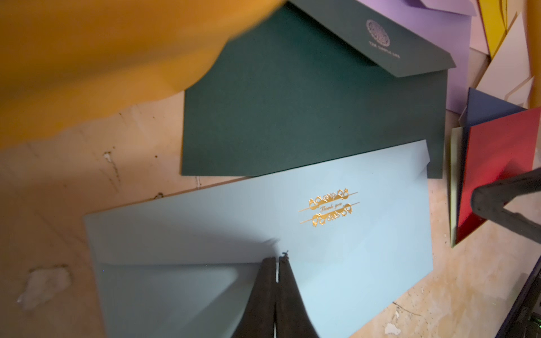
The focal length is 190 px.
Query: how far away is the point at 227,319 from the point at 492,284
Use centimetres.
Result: Approximately 34 centimetres.
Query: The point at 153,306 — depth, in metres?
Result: Looks like 0.08 metres.
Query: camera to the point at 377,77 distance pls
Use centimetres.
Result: The camera is 13 centimetres from the point at 377,77.
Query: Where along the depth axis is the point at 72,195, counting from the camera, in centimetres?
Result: The depth is 7 centimetres.
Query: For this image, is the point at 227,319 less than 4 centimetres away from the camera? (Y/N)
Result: N
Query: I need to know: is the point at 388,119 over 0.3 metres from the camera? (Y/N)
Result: N
